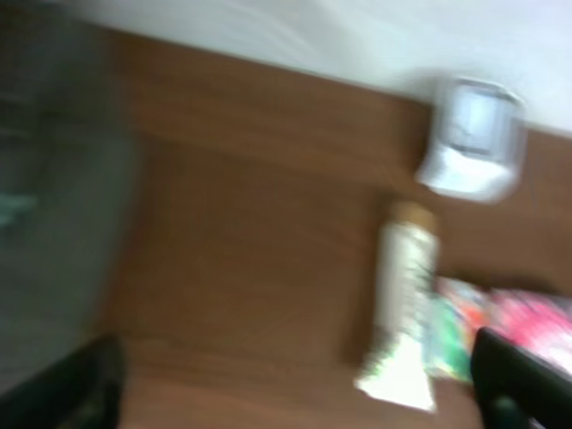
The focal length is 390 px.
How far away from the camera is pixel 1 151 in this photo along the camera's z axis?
444 mm

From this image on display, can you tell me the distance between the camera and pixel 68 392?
0.074m

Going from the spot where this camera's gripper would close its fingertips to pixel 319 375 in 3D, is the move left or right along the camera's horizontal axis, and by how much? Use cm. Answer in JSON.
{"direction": "right", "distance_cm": 3.4}

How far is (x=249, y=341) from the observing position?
42.5 cm

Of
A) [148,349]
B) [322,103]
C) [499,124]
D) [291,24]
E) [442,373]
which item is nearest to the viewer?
[442,373]

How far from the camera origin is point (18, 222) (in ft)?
1.412

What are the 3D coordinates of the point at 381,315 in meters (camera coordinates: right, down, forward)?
(0.110, 0.115, 0.438)

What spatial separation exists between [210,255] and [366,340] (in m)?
0.203

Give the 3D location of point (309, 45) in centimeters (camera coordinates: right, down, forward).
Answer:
(3.1, -22.3, 51.1)

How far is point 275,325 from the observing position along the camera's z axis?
1.417 feet

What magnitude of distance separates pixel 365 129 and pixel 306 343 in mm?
292

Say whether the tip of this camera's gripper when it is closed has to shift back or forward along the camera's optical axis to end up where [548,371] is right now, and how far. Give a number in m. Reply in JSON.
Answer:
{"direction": "back", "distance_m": 0.027}

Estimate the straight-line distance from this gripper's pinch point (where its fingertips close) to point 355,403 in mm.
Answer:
365

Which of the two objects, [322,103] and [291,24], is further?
[322,103]

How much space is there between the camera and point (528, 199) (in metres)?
0.510

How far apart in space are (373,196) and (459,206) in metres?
0.116

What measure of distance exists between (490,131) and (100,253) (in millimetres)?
477

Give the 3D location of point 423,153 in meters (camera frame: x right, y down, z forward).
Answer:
(0.188, -0.084, 0.522)

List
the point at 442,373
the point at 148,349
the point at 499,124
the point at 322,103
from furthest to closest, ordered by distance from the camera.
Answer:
the point at 322,103 > the point at 499,124 > the point at 148,349 > the point at 442,373

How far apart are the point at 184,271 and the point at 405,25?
1.263 feet

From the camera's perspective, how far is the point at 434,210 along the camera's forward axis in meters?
0.495

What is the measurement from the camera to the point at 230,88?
53.3 cm

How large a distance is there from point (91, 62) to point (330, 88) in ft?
1.071

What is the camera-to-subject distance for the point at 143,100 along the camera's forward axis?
51.6 cm

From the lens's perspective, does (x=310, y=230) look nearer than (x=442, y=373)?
No

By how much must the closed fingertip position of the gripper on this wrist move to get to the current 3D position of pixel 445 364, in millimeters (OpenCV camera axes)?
(151, 111, 271)

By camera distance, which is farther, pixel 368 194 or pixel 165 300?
pixel 368 194
